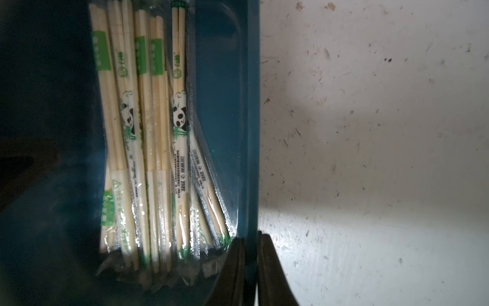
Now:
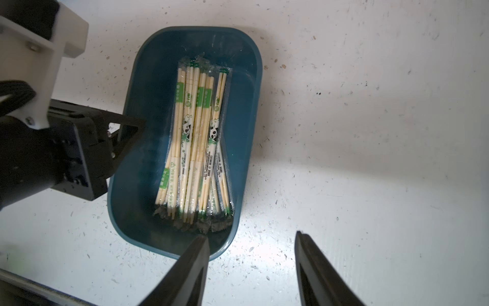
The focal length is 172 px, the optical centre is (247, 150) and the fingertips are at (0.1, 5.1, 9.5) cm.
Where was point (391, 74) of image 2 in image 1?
out of view
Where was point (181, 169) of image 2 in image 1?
[134, 189]
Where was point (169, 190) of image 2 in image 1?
[120, 226]
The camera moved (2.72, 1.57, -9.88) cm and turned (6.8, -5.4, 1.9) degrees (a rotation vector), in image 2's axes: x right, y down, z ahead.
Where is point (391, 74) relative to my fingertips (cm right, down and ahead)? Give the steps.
Same point in image 1: out of view, so can't triangulate
Estimated depth ~ 21.9 cm
Right of the camera ~ 18.4 cm
Down from the camera ~ -9.1 cm
Offset = (right, down, depth) - fingertips = (18.4, -9.1, 21.9) - (0.1, 5.1, 9.5) = (18.3, -14.2, 12.4) cm
Between the fingers? no
